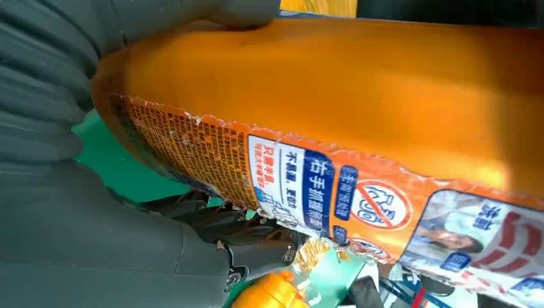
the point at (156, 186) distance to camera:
10 inches
